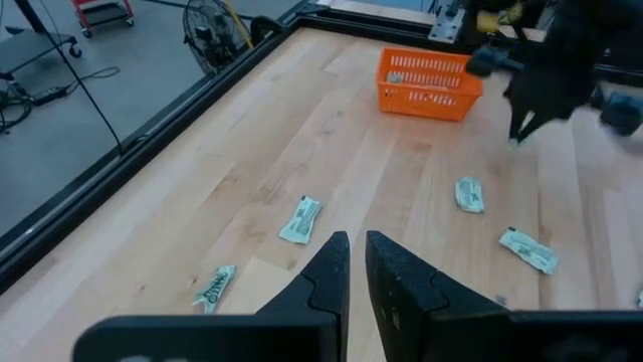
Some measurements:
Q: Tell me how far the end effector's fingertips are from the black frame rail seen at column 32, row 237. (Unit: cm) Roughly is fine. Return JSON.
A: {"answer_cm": 40}
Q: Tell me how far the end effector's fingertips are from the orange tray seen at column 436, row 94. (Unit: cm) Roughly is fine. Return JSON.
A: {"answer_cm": 40}
